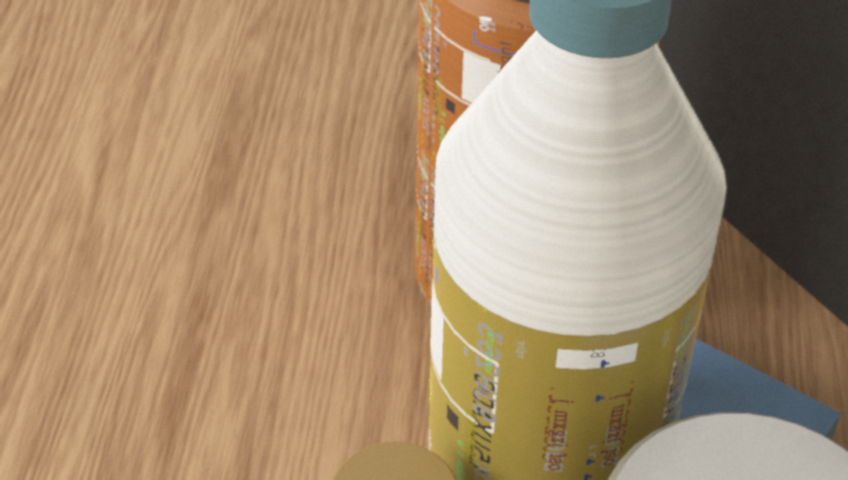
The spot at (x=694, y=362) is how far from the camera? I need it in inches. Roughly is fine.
19
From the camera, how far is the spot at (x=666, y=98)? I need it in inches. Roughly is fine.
13
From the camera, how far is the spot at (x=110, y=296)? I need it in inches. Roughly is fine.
20
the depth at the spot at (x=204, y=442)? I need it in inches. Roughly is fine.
19
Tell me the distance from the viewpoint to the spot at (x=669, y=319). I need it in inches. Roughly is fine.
14
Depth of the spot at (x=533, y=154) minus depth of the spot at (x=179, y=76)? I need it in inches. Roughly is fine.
-10
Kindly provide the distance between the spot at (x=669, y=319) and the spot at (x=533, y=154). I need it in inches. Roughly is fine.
2
